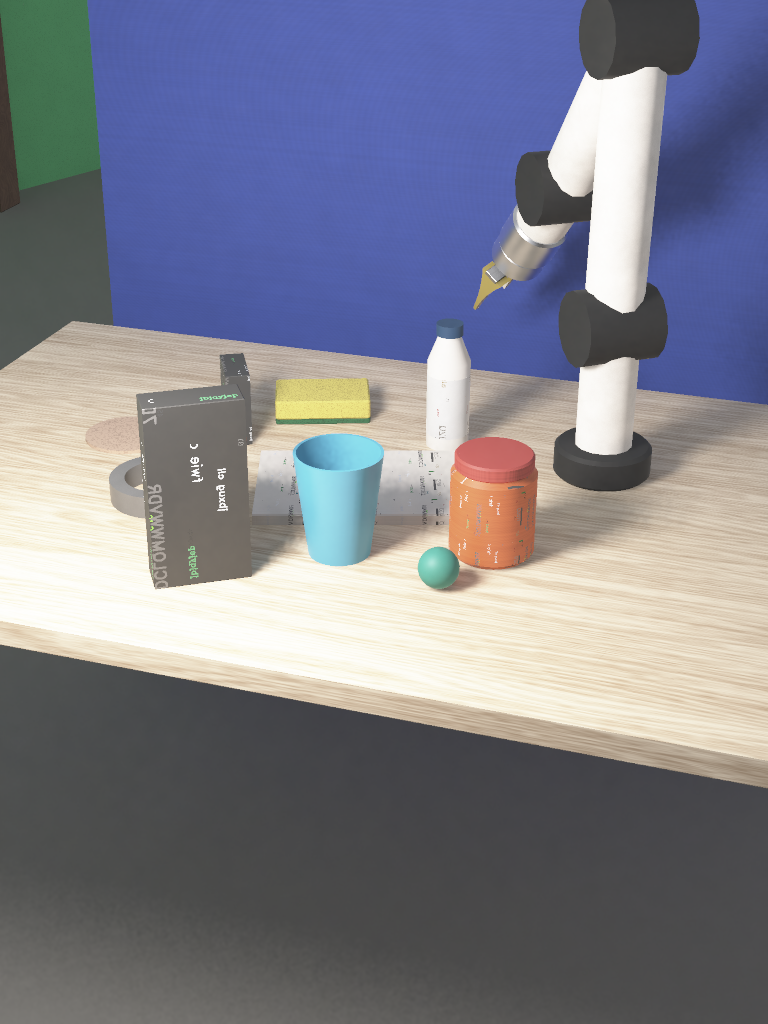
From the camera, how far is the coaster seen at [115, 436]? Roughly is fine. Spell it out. one hundred seventy-four centimetres
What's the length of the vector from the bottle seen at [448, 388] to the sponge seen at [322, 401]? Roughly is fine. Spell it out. seventeen centimetres
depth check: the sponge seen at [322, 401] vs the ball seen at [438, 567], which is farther the sponge
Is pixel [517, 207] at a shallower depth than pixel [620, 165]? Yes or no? no
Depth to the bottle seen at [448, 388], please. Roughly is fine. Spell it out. one hundred sixty-eight centimetres
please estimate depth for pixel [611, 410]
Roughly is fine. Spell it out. one hundred sixty centimetres
